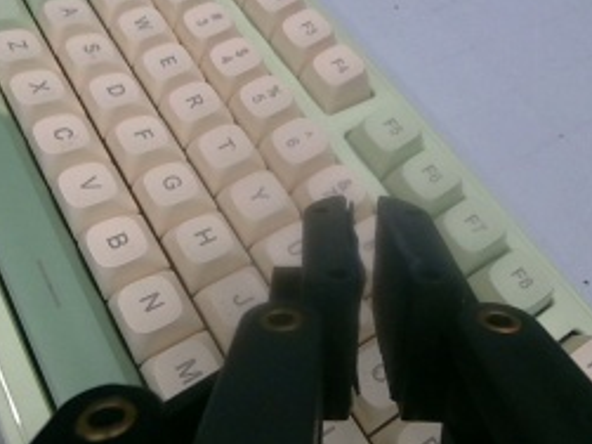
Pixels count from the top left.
Prompt: Identify the one closer to the camera: point 454,116 or point 411,171.
A. point 411,171
B. point 454,116
Response: A

Prompt: Distance between point 173,270 and point 454,116 please
A. 5.5 in
B. 11.8 in
Response: A

Prompt: Between point 76,204 and point 286,109, which is further from where the shot was taken?
A. point 286,109
B. point 76,204
Response: A

